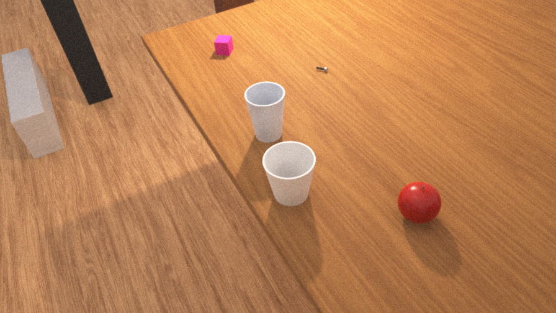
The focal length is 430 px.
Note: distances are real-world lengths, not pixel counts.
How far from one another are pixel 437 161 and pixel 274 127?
326 millimetres

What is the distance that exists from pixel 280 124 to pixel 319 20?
0.52 metres

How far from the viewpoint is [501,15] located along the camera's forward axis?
3.997ft

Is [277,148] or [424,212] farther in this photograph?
[277,148]

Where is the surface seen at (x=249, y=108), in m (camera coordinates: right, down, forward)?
(-0.057, -0.095, 0.851)

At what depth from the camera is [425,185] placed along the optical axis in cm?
71.4

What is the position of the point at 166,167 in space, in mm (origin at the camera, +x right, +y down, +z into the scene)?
(-481, 47, 1870)

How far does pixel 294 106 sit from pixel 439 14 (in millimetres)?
580

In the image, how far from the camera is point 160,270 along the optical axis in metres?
1.51

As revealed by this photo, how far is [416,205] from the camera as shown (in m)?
0.70

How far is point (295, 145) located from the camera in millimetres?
775

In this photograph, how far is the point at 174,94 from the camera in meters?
2.25

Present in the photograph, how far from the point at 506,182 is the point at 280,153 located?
416 millimetres

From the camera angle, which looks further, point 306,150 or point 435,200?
point 306,150

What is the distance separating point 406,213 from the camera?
2.338 ft

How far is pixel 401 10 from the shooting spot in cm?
127.7

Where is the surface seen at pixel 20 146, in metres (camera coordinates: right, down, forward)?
(-1.205, -0.045, 2.026)

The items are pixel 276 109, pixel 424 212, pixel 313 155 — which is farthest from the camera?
pixel 276 109

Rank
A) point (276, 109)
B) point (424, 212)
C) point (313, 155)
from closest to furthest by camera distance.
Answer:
point (424, 212) → point (313, 155) → point (276, 109)

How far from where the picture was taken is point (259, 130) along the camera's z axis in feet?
2.90

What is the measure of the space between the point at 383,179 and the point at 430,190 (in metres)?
0.12

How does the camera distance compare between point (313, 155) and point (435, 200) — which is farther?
point (313, 155)

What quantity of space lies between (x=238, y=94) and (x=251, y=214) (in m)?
0.73
